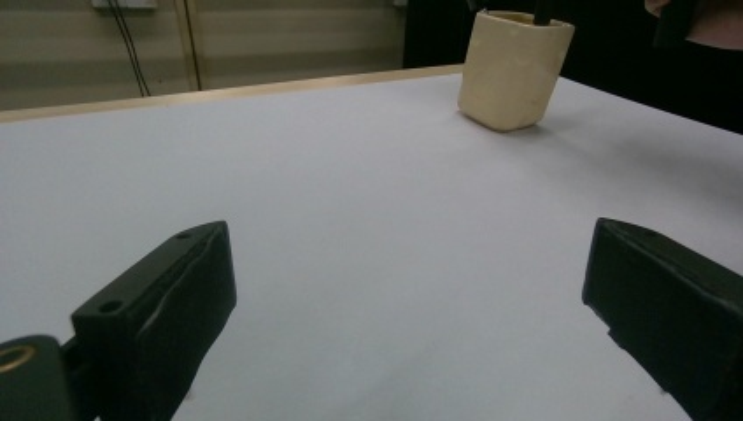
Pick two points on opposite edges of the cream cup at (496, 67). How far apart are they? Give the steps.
Actual size ≈ 9.8 cm
Edges: (464, 60), (555, 82)
Size in pixels = sqrt((555 - 464)^2 + (82 - 60)^2) = 94 px
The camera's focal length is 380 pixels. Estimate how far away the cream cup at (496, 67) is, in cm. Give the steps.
Distance = focal length * actual size / size in pixels = 380 * 9.8 / 94 = 39.6 cm
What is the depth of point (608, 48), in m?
0.838
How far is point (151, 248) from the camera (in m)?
0.226
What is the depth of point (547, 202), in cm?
31.1
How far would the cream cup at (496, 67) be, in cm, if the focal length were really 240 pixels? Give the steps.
Distance = focal length * actual size / size in pixels = 240 * 9.8 / 94 = 25.0 cm
